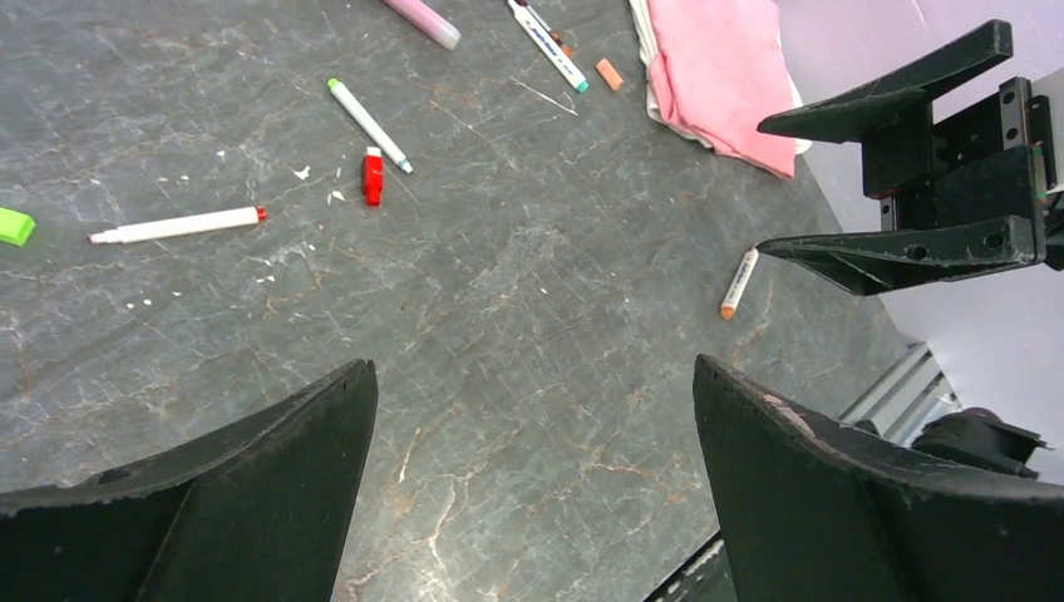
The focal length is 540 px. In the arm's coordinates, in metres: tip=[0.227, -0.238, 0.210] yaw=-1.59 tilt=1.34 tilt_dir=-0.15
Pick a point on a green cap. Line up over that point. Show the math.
Green cap: pixel (20, 231)
Going straight down, the gripper lands at: (366, 462)
Gap right in the image ≈ -0.178 m
Gap up in the image ≈ 0.095 m
Image right, in the arm's axes = (cos(yaw), sin(yaw)) = (cos(-1.59), sin(-1.59)) = (-0.019, -1.000)
Image up, in the arm's axes = (-sin(yaw), cos(yaw)) = (1.000, -0.019)
Move = gap right × image right + gap up × image up = -0.178 × (-0.019, -1.000) + 0.095 × (1.000, -0.019) = (0.098, 0.176) m
Goal = tip + move = (0.227, -0.238) + (0.098, 0.176) = (0.325, -0.062) m
Length of the move = √(0.098² + 0.176²) = 0.201 m
Lined up already (within 0.02 m)? 0.201 ≥ 0.02, so no
